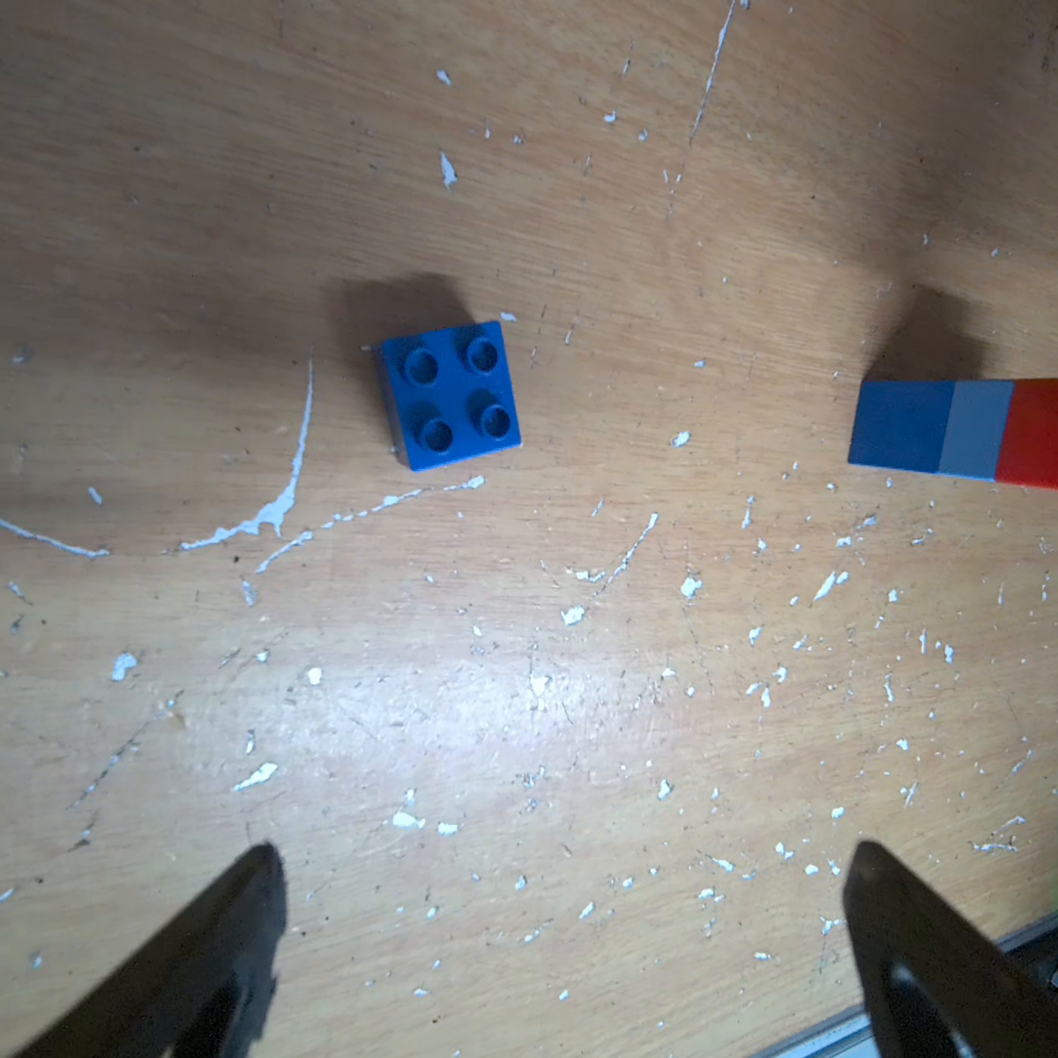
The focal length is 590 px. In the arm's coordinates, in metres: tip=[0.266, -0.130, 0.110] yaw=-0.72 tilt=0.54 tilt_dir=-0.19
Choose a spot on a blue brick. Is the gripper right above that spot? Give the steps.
Blue brick: pixel (446, 383)
Spot straight below the gripper: (399, 646)
Offset right in the picture ≈ 0.011 m
Offset up in the picture ≈ 0.074 m
Picture right, in the arm's axes = (cos(yaw), sin(yaw)) = (cos(-0.72), sin(-0.72)) = (0.752, -0.659)
Picture up, in the arm's axes = (-sin(yaw), cos(yaw)) = (0.659, 0.752)
Move = offset right × picture right + offset up × picture up = 0.011 × (0.752, -0.659) + 0.074 × (0.659, 0.752) = (0.057, 0.048) m
New position = tip + move = (0.266, -0.130) + (0.057, 0.048) = (0.323, -0.082) m
Length of the move = √(0.057² + 0.048²) = 0.075 m
Lined up (within 0.02 m)? 0.075 ≥ 0.02, so no
